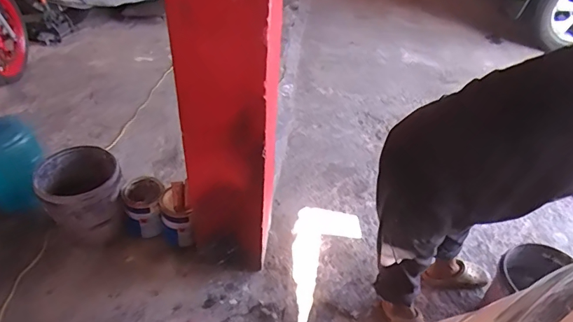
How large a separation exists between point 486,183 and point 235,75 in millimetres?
688

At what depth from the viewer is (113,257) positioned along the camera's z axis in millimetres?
1628

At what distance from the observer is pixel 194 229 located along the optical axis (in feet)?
5.345

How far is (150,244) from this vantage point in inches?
65.69

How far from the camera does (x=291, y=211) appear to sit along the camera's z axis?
1951mm

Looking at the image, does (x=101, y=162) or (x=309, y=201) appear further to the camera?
(x=309, y=201)

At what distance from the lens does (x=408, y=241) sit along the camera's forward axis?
1.146m

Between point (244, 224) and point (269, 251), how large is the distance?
0.231m

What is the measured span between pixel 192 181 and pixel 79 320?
0.603 meters

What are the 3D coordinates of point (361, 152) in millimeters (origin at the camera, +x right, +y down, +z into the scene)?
(395, -46, 2277)

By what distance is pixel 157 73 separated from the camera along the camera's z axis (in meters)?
2.710

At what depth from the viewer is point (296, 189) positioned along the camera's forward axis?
205.4 cm

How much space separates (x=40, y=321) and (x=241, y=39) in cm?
115.2

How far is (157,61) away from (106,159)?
1.312 metres

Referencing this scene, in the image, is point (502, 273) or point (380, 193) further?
point (502, 273)

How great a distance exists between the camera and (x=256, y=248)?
1.631 metres

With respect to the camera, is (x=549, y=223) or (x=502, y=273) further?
(x=549, y=223)

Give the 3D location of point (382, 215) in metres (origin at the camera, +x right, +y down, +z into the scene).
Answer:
(0.264, 0.151, 1.177)

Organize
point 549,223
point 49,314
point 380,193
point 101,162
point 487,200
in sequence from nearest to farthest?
point 487,200 → point 380,193 → point 49,314 → point 101,162 → point 549,223

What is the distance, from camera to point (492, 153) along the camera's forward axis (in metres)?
0.963

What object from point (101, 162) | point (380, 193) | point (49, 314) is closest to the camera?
point (380, 193)

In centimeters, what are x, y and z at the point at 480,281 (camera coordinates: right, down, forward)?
(75.8, 46.9, 167.6)

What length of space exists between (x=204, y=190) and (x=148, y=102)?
1.233 metres
